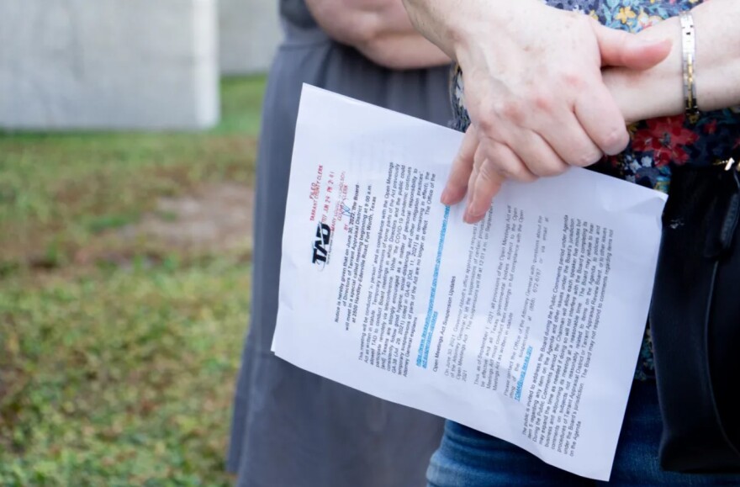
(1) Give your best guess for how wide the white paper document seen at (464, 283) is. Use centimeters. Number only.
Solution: 23.5
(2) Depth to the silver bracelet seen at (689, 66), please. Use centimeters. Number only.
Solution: 96.0
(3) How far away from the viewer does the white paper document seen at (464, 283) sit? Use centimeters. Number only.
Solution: 105.0
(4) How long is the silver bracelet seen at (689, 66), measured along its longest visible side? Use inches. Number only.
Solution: 2.9
